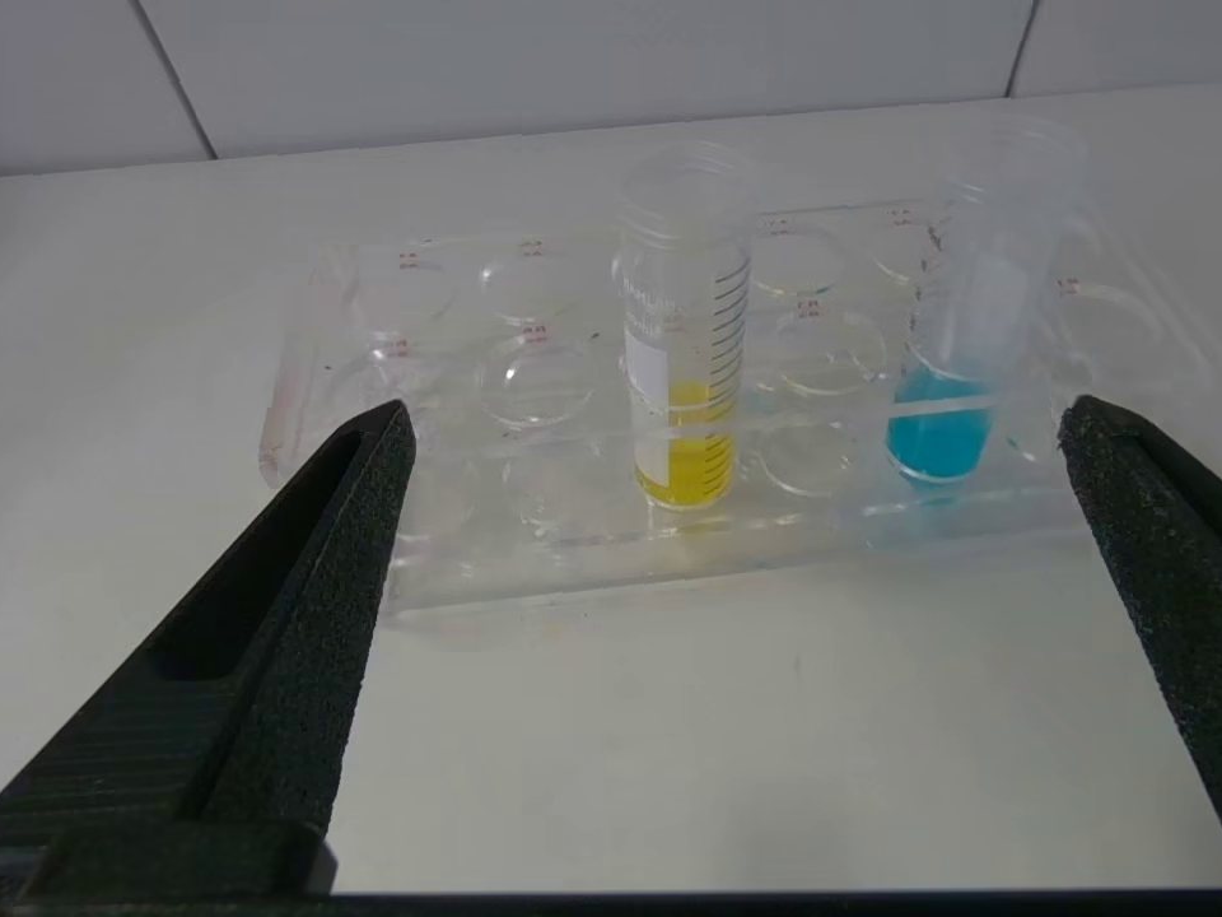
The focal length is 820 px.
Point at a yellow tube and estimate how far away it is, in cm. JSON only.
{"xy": [686, 330], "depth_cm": 18.6}
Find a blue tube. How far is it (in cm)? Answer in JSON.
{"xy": [965, 330], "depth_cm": 20.2}
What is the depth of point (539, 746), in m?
0.226
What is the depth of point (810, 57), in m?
0.398
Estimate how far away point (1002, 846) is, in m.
0.210
